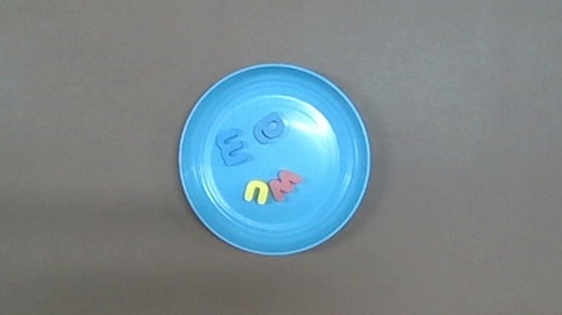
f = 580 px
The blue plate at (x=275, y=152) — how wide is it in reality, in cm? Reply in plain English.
The blue plate at (x=275, y=152): about 19.6cm.
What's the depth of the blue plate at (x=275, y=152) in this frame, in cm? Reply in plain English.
Roughly 61.5cm.
